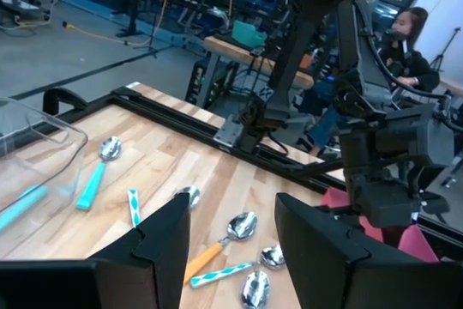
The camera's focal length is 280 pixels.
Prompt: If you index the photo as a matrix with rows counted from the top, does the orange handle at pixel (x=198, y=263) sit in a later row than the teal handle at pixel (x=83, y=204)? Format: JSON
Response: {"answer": "yes"}

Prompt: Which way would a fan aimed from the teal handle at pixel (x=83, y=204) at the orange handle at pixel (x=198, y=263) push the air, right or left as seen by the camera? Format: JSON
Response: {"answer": "right"}

